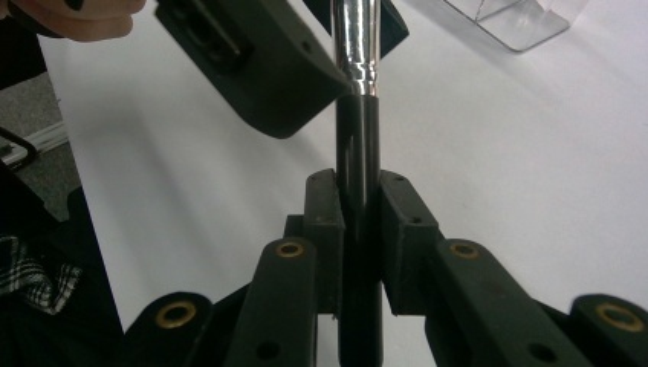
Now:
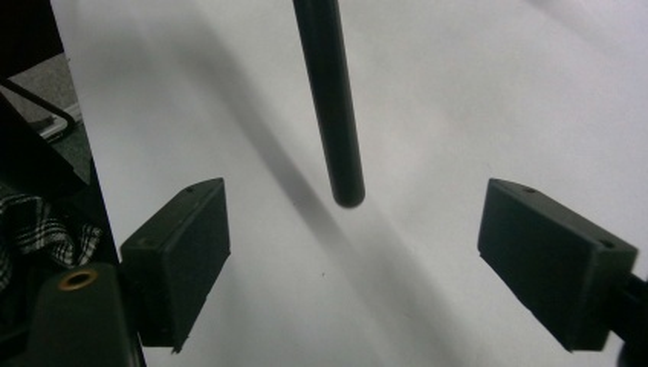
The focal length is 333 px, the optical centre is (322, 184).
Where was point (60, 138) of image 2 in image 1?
[18, 167]
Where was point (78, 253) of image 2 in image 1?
[55, 294]
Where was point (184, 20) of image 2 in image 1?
[176, 66]
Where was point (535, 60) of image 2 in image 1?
[496, 112]
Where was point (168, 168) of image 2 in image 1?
[164, 209]
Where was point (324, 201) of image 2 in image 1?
hidden
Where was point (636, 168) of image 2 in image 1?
[583, 208]
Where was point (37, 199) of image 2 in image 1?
[13, 239]
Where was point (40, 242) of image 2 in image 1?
[14, 284]
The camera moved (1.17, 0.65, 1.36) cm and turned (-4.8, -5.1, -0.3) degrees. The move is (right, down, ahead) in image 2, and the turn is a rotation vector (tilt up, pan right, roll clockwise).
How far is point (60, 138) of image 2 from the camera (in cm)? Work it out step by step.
Same point in image 1: (18, 167)
Lens distortion: small
Corrected for the turn = (18, 167) rotated by (4.8, 5.1, 0.3) degrees = (67, 140)
Disparity in x = 67 - 60 = 7 px, too small to triangulate
Depth by eye ≈ 108.0 cm
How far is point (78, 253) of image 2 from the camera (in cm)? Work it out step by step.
Same point in image 1: (55, 294)
Lens distortion: small
Corrected for the turn = (55, 294) rotated by (4.8, 5.1, 0.3) degrees = (105, 257)
Disparity in x = 105 - 78 = 27 px
Pixels from centre = 105 - 322 = -217 px
Depth = (focal length · move right - pixels from centre · move ahead) / disparity = (333 · 1.17 - (-217) · 1.36) / 27 = (389.61 - (-295.12)) / 27 = 684.73 / 27 = 25.4 cm
